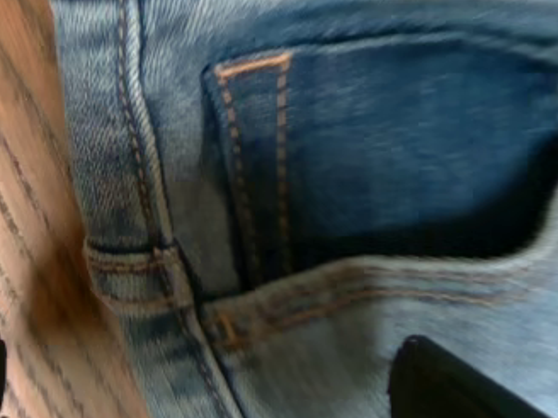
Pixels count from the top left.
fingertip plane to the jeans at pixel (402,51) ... 2.4cm.
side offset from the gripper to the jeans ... 3.6cm to the right.
